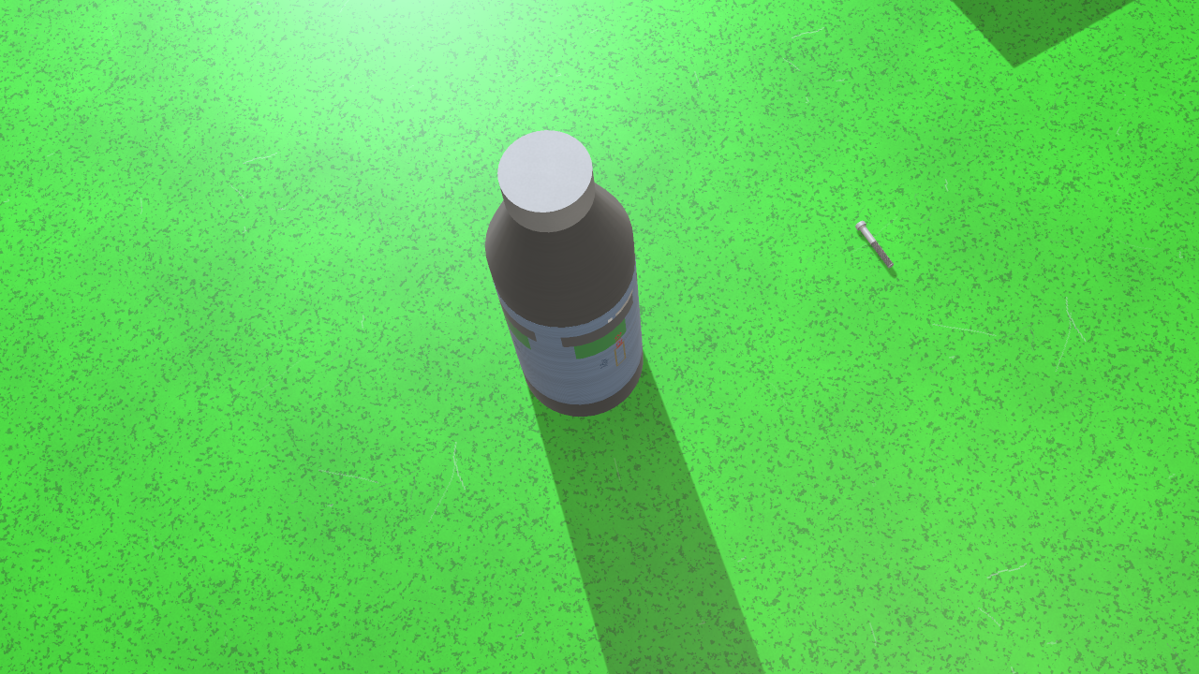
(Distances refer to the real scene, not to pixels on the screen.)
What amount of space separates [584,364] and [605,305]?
0.142 ft

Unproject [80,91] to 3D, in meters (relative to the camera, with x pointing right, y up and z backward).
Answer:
(-0.255, 0.121, -0.602)

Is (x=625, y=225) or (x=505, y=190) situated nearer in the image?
(x=505, y=190)

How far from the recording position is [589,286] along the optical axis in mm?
414

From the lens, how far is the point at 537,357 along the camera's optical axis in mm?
465

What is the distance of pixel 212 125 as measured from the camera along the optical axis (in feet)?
1.932

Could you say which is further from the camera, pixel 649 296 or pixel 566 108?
pixel 566 108

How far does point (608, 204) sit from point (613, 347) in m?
0.070

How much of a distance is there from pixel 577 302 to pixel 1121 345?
24.7 centimetres

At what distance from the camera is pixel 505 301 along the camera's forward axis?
1.429 ft

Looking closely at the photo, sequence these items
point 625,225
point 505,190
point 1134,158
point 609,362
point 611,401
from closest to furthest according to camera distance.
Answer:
1. point 505,190
2. point 625,225
3. point 609,362
4. point 611,401
5. point 1134,158

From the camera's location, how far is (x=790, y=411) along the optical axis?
20.17 inches

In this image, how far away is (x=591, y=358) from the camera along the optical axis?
1.516 feet

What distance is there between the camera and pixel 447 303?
0.543 meters

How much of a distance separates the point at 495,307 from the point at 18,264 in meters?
0.224

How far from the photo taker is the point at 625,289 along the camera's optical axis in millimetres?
434

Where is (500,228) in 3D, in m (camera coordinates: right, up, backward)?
(-0.033, 0.036, -0.411)
